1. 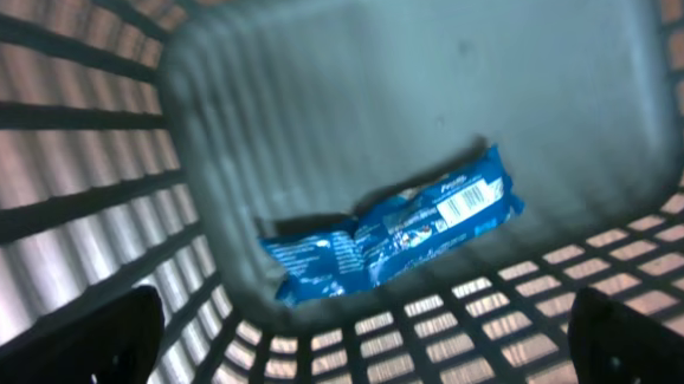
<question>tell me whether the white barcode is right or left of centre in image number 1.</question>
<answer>right</answer>
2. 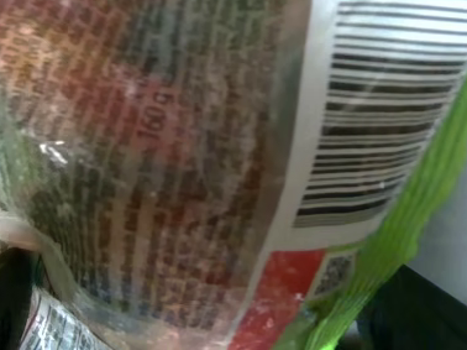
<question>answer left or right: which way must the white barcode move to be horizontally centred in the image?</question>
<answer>left</answer>
